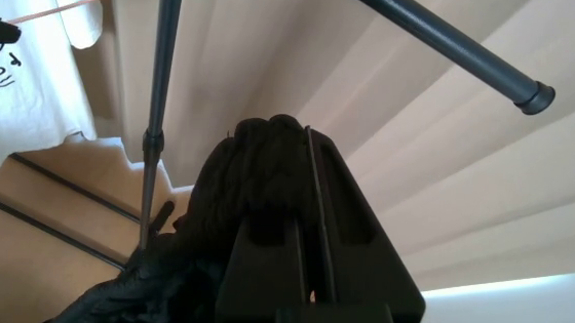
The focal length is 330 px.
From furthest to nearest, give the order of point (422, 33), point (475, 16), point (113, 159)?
point (113, 159) > point (475, 16) > point (422, 33)

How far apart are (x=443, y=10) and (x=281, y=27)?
265mm

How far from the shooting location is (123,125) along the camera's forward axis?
1063 mm

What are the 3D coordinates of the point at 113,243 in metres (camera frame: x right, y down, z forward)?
(-0.620, 0.294, 1.181)

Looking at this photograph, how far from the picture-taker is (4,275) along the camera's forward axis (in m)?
1.017

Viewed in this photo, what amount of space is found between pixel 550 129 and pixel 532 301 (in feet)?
1.958

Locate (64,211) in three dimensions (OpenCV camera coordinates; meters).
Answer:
(-0.790, 0.179, 1.159)

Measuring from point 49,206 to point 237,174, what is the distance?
133.2 cm

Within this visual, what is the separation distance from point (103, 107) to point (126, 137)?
0.472 ft

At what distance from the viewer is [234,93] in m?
0.800

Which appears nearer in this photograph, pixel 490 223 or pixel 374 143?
pixel 374 143

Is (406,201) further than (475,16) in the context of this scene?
Yes

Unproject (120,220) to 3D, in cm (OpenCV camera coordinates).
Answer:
(-61.6, 22.1, 122.4)

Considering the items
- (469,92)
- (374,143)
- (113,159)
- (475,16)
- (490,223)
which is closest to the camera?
(475,16)

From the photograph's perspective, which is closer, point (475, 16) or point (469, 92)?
point (475, 16)

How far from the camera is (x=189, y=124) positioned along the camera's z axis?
3.170ft

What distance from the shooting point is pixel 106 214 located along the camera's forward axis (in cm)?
121.2

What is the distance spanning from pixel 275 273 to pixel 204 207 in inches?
1.39

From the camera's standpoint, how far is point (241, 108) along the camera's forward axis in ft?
2.759

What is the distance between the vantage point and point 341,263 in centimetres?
8.5

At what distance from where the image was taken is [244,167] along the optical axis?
4.27 inches

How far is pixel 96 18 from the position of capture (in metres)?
0.650

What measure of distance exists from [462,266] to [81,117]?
1221 mm
